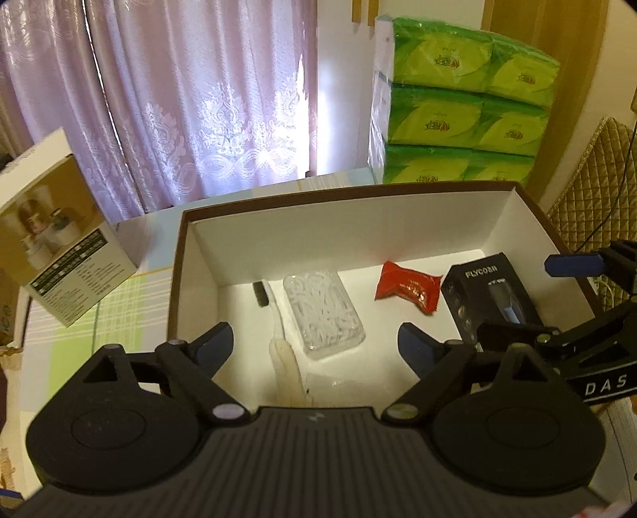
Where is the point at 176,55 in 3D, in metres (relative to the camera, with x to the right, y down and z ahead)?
(-0.516, -0.736, 0.824)

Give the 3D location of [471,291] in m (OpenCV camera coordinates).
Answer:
(0.153, 0.035, 0.264)

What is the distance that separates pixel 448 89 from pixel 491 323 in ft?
0.950

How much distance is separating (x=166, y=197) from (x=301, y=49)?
85.9cm

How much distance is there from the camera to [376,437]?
2.05 inches

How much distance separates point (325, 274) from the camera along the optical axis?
0.990 ft

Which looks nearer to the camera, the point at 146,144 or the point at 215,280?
the point at 215,280

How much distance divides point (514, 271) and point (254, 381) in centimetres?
29.4

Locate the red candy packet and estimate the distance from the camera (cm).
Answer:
[407, 287], 28.9 cm

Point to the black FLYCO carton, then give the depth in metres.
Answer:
(491, 297), 0.257 metres

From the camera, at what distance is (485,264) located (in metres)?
0.281

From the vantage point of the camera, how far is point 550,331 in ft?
0.343

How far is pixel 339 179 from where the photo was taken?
0.437 meters

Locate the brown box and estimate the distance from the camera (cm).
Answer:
[177, 274], 19.5 cm

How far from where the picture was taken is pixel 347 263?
32.0 cm

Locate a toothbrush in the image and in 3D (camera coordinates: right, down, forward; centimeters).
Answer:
(275, 314), at (-4.2, 6.0, 29.6)

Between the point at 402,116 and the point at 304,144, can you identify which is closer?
the point at 402,116

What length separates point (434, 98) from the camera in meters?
0.302

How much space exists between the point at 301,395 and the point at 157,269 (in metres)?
0.230

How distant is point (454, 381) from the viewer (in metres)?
0.071

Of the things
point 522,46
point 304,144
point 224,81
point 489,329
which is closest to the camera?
point 489,329
